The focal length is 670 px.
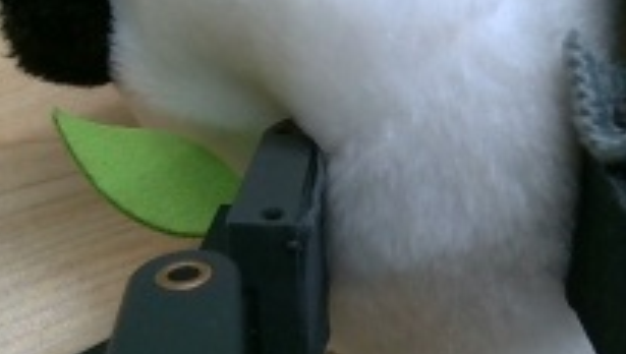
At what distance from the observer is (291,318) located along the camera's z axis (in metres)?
0.08

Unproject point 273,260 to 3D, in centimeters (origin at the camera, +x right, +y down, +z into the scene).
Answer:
(-0.4, 1.0, 7.8)

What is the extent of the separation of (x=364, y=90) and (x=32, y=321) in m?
0.09

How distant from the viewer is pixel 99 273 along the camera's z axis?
5.87 inches

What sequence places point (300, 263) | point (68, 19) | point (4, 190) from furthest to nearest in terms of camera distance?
point (4, 190) > point (68, 19) > point (300, 263)

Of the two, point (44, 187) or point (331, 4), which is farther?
point (44, 187)

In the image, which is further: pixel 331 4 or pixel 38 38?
pixel 38 38

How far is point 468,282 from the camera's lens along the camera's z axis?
0.09 meters

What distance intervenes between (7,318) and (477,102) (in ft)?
0.34

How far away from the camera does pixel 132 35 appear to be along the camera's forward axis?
116mm

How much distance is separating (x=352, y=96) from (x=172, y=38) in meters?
0.03

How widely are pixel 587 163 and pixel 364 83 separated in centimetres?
3.2

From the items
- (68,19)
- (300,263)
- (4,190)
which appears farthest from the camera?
(4,190)

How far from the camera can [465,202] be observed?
90 millimetres

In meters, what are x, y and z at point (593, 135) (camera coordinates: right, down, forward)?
(0.036, -0.005, 0.082)

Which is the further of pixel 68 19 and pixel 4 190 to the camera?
pixel 4 190

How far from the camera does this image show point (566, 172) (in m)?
0.09

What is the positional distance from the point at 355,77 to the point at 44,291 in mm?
89

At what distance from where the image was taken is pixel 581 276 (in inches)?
3.48

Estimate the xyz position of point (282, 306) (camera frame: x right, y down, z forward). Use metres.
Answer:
(-0.003, 0.015, 0.080)

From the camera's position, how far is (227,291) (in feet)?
0.23

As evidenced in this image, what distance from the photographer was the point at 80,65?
5.01 inches

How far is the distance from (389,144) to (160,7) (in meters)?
0.04
